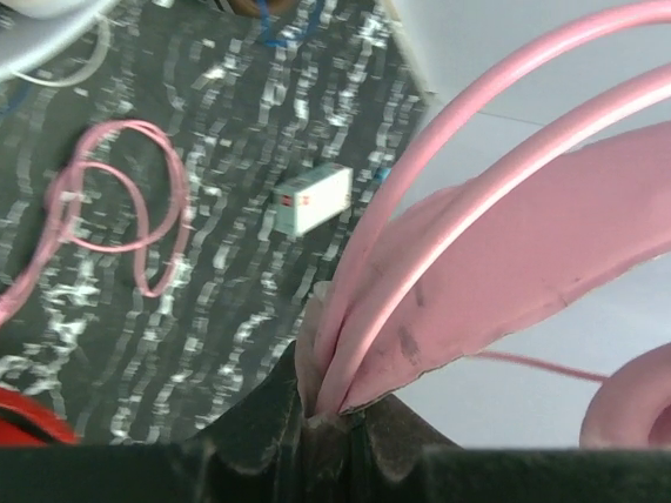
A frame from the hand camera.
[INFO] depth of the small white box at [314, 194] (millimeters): 596
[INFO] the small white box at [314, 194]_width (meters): 0.064
